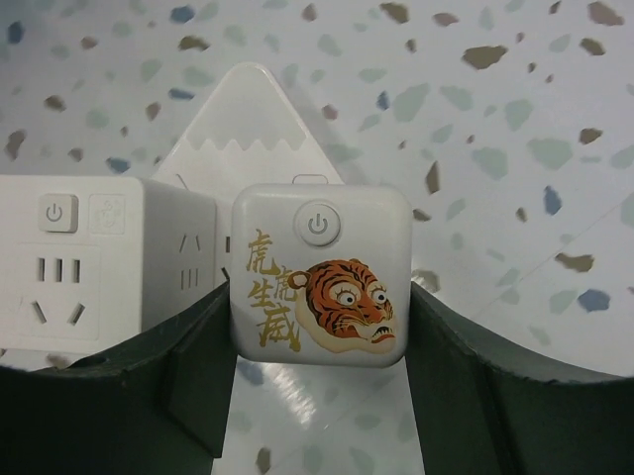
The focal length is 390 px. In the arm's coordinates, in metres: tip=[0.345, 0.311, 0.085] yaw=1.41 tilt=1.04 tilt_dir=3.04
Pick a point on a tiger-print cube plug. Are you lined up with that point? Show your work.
Tiger-print cube plug: pixel (317, 277)
Where the gripper would land if lowered straight down: (321, 290)
Error right in the image: about 0.003 m
Error up in the image: about 0.002 m
Image right, in the arm's axes = (cos(yaw), sin(yaw)) = (cos(1.41), sin(1.41)) = (0.160, 0.987)
Image up, in the arm's axes = (-sin(yaw), cos(yaw)) = (-0.987, 0.160)
Move = error right * image right + error up * image up = 0.003 * (0.160, 0.987) + 0.002 * (-0.987, 0.160) = (-0.001, 0.003) m
Target = tip + move = (0.345, 0.311) + (-0.001, 0.003) = (0.344, 0.314) m
Length of the move = sqrt((-0.001)^2 + 0.003^2) = 0.003 m
Lined up (within 0.02 m)? 0.003 < 0.02, so yes
